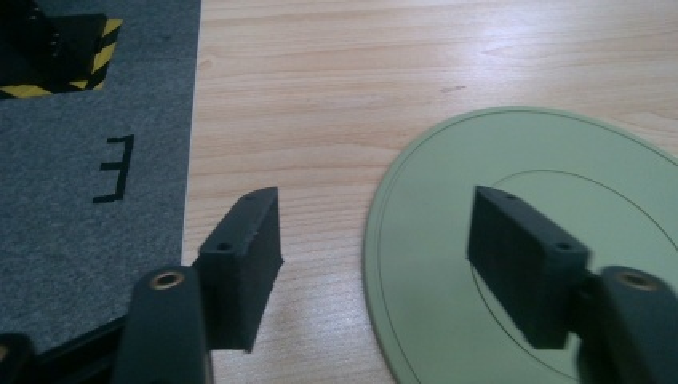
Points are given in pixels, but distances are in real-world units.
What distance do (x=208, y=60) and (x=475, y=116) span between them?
0.14 m

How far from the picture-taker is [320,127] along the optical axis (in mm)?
169

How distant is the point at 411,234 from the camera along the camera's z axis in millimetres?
139

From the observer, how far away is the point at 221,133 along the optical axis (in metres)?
0.17

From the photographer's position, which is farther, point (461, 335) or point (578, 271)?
point (461, 335)

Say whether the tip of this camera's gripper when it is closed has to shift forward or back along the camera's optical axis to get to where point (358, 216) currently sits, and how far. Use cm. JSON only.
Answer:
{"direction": "forward", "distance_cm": 3.2}

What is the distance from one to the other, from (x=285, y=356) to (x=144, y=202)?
0.80 metres

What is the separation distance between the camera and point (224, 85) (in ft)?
0.59

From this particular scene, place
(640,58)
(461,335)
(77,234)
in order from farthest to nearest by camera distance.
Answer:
(77,234) → (640,58) → (461,335)

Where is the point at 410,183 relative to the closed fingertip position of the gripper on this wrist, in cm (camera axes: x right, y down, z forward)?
(2.1, -1.1, 3.7)

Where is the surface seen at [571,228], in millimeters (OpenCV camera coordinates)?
(96, 15, 142)

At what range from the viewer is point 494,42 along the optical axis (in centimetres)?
20.3

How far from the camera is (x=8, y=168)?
83.3 cm

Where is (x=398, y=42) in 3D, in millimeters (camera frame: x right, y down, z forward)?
(35, -87, 201)

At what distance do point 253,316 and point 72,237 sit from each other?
0.88 m

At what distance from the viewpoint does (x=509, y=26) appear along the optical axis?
21.1 centimetres

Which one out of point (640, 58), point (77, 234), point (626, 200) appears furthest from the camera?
point (77, 234)

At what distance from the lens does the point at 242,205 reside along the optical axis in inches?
3.53

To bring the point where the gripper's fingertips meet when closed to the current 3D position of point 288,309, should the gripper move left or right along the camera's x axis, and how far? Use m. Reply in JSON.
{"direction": "left", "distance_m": 0.028}

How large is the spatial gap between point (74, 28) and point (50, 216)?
2.093 ft

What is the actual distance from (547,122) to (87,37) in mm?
1283

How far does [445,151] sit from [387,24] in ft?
0.32

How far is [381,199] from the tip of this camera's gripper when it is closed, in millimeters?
33

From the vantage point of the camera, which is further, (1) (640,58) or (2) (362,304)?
(1) (640,58)

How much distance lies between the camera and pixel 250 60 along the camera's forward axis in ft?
0.63

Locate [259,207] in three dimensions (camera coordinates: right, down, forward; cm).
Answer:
(-2.0, 0.4, 8.8)

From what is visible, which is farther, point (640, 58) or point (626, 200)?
point (640, 58)
